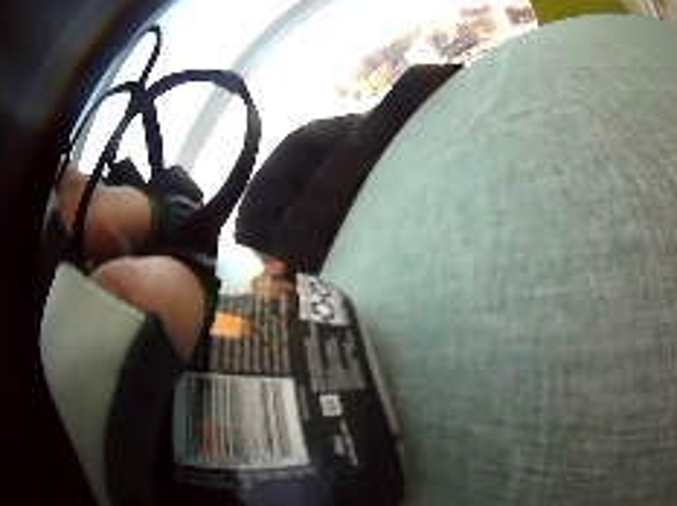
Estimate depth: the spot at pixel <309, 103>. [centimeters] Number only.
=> 91.1
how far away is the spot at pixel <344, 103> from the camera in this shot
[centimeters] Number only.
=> 89.1
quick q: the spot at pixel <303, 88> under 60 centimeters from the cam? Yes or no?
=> no
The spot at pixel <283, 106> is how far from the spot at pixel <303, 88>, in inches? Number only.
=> 4.4
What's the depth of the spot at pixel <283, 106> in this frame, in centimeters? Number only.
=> 90.7
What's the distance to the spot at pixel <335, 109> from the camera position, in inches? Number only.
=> 35.6
